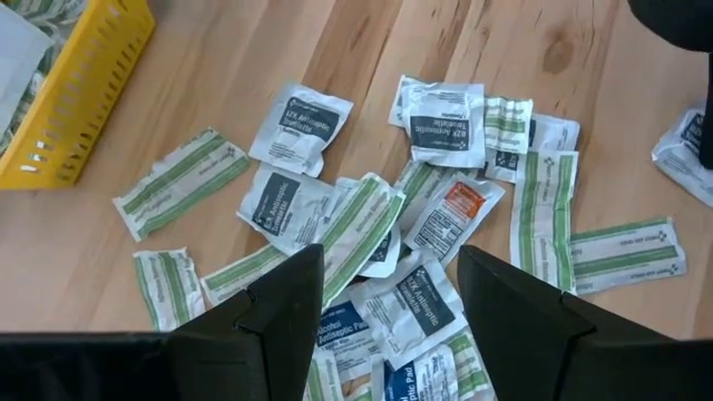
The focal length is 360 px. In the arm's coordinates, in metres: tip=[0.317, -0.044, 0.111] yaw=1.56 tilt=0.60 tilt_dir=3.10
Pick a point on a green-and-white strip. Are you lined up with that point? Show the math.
Green-and-white strip: pixel (194, 172)
Where the gripper would land if it went straight down: (374, 280)
Gap right in the picture ≈ -0.112 m
Gap up in the picture ≈ 0.067 m
Picture right, in the arm's axes = (cos(yaw), sin(yaw)) = (cos(1.56), sin(1.56)) = (0.011, 1.000)
Picture up, in the arm's axes = (-sin(yaw), cos(yaw)) = (-1.000, 0.011)
Move = gap right × picture right + gap up × picture up = -0.112 × (0.011, 1.000) + 0.067 × (-1.000, 0.011) = (-0.068, -0.111) m
Target = tip + move = (0.317, -0.044) + (-0.068, -0.111) = (0.249, -0.155) m
Length of the move = √((-0.068)² + (-0.111)²) = 0.130 m
Lined up (within 0.02 m)? 0.130 ≥ 0.02, so no
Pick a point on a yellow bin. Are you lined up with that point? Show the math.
Yellow bin: pixel (42, 160)
Where the gripper would land if it went straight down: (374, 280)
Gap right in the picture ≈ -0.183 m
Gap up in the picture ≈ 0.063 m
Picture right, in the arm's axes = (cos(yaw), sin(yaw)) = (cos(1.56), sin(1.56)) = (0.011, 1.000)
Picture up, in the arm's axes = (-sin(yaw), cos(yaw)) = (-1.000, 0.011)
Move = gap right × picture right + gap up × picture up = -0.183 × (0.011, 1.000) + 0.063 × (-1.000, 0.011) = (-0.065, -0.182) m
Target = tip + move = (0.317, -0.044) + (-0.065, -0.182) = (0.252, -0.226) m
Length of the move = √((-0.065)² + (-0.182)²) = 0.193 m
Lined up (within 0.02 m)? 0.193 ≥ 0.02, so no
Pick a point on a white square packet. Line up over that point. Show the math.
White square packet: pixel (303, 124)
Where the gripper would land if it went straight down: (374, 280)
Gap right in the picture ≈ -0.044 m
Gap up in the picture ≈ 0.098 m
Picture right, in the arm's axes = (cos(yaw), sin(yaw)) = (cos(1.56), sin(1.56)) = (0.011, 1.000)
Picture up, in the arm's axes = (-sin(yaw), cos(yaw)) = (-1.000, 0.011)
Move = gap right × picture right + gap up × picture up = -0.044 × (0.011, 1.000) + 0.098 × (-1.000, 0.011) = (-0.098, -0.043) m
Target = tip + move = (0.317, -0.044) + (-0.098, -0.043) = (0.219, -0.087) m
Length of the move = √((-0.098)² + (-0.043)²) = 0.107 m
Lined up before moving (within 0.02 m)? 0.107 ≥ 0.02, so no
